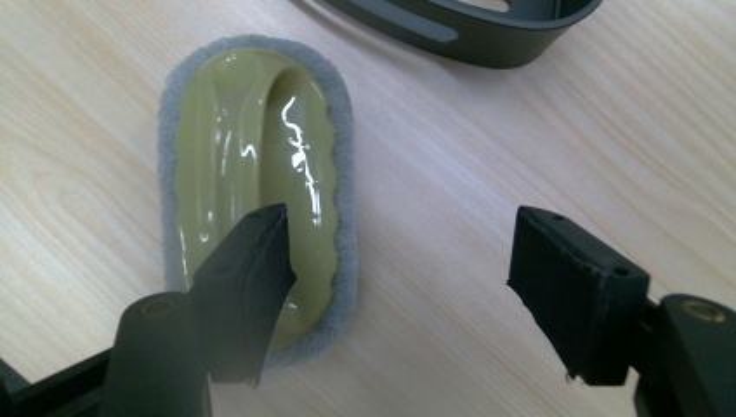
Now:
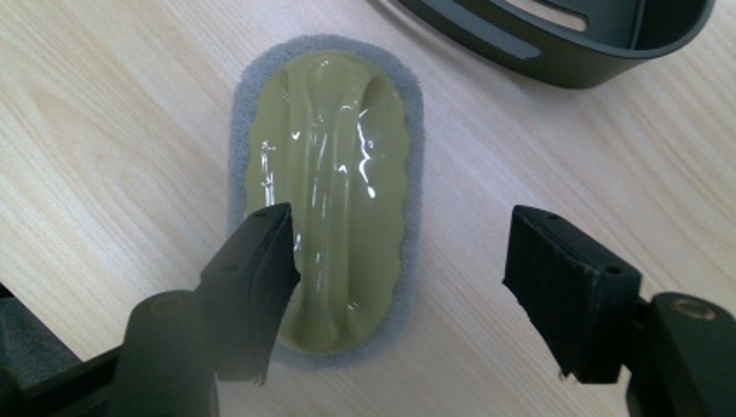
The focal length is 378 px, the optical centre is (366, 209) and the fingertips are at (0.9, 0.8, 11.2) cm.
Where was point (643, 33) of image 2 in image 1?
[564, 2]
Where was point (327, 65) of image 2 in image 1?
[233, 60]
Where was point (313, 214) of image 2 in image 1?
[224, 210]
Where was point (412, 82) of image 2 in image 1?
[333, 73]
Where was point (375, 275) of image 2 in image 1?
[308, 267]
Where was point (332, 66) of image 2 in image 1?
[238, 61]
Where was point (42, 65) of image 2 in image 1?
out of view
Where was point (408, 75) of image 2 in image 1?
[329, 67]
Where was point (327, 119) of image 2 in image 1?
[231, 112]
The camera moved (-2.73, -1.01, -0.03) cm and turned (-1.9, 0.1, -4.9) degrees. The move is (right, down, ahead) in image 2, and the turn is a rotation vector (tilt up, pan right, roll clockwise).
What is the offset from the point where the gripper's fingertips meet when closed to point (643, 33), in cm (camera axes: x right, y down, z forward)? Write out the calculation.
Match in image 1: (564, 2)
Lens distortion: small
With the camera's turn undone = (564, 2) rotated by (1.9, -0.1, 4.9) degrees = (585, 4)
Shift in x = 585 - 643 = -58 px
Pixels from centre = 585 - 366 = 219 px
Depth = (focal length * move right - pixels from centre * move ahead) / shift = (378 * (-2.73) - 219 * (-0.03)) / (-58) = (-1031.94 - (-6.57)) / (-58) = -1025.37 / (-58) = 17.7 cm
Right of the camera = (x - centre x) * depth / focal length = (643 - 366) * 17.7 / 378 = 13.0 cm
Down from the camera = (y - centre y) * depth / focal length = (33 - 209) * 17.7 / 378 = -8.2 cm
From the fingertips = (right, down, depth) - fingertips = (13.0, -8.2, 17.7) - (0.9, 0.8, 11.2) = (12.1, -9.0, 6.5) cm
Between the fingers? no
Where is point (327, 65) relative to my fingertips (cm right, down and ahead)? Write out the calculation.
Match in image 1: (233, 60)
Lens distortion: small
With the camera's turn undone = (233, 60) rotated by (1.9, -0.1, 4.9) degrees = (244, 34)
Shift in x = 244 - 327 = -83 px
Pixels from centre = 244 - 366 = -122 px
Depth = (focal length * move right - pixels from centre * move ahead) / shift = (378 * (-2.73) - (-122) * (-0.03)) / (-83) = (-1031.94 - 3.66) / (-83) = -1035.6 / (-83) = 12.5 cm
Right of the camera = (x - centre x) * depth / focal length = (327 - 366) * 12.5 / 378 = -1.3 cm
Down from the camera = (y - centre y) * depth / focal length = (65 - 209) * 12.5 / 378 = -4.8 cm
From the fingertips = (right, down, depth) - fingertips = (-1.3, -4.8, 12.5) - (0.9, 0.8, 11.2) = (-2.2, -5.6, 1.3) cm
Between the fingers? no
